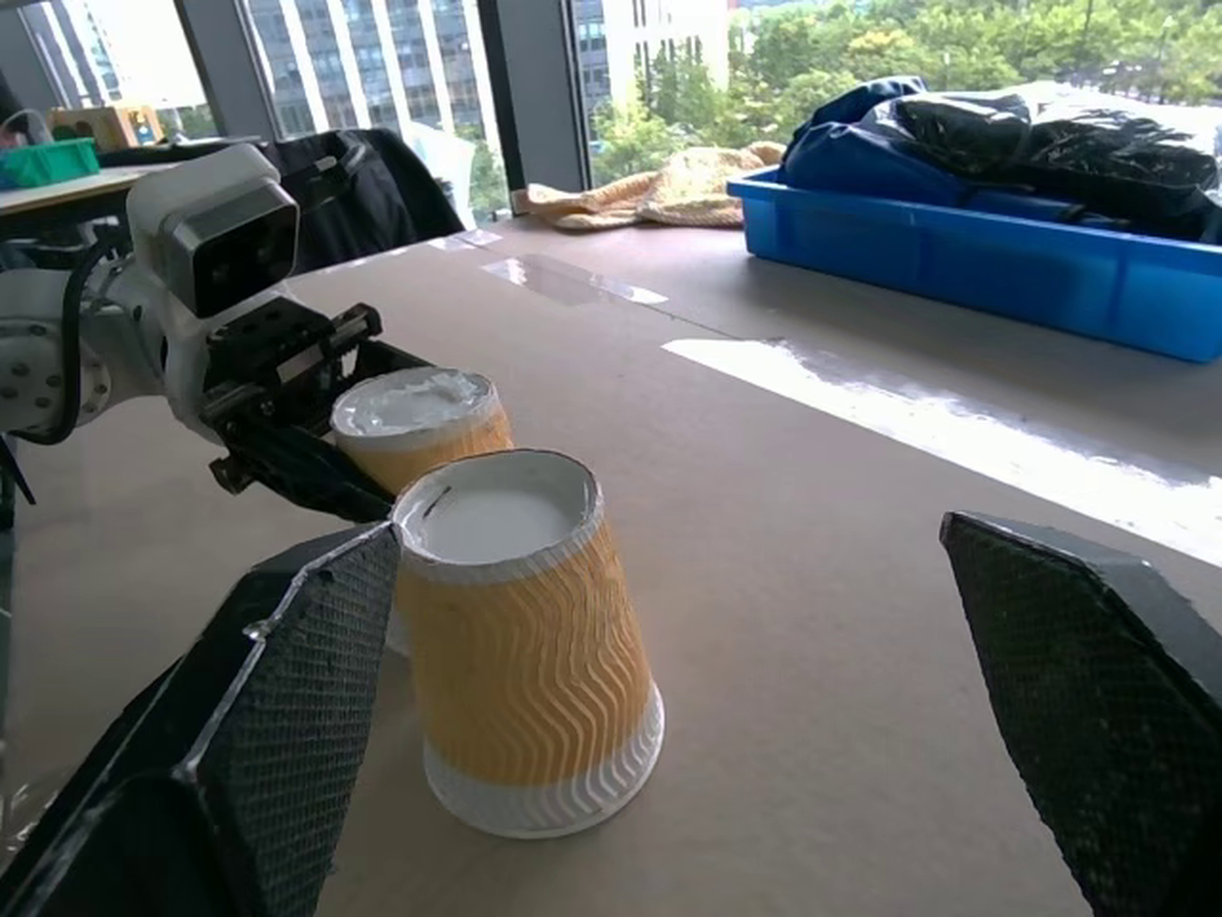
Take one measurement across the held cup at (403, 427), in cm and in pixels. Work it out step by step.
True size ≈ 5.0 cm
Endpoints: (347, 452), (494, 389)
Apparent size = √((494 - 347)² + (452 - 389)²) = 160 px
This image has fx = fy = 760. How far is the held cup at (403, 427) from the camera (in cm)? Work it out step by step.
Distance from the camera = focal length × true size / apparent size = 760 × 5.0 / 160 = 23.8 cm
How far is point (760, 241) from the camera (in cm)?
58.3
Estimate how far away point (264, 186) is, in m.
0.252
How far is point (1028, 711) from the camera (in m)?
0.080
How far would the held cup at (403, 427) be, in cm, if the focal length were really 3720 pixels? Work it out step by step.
Distance from the camera = focal length × true size / apparent size = 3720 × 5.0 / 160 = 116.2 cm
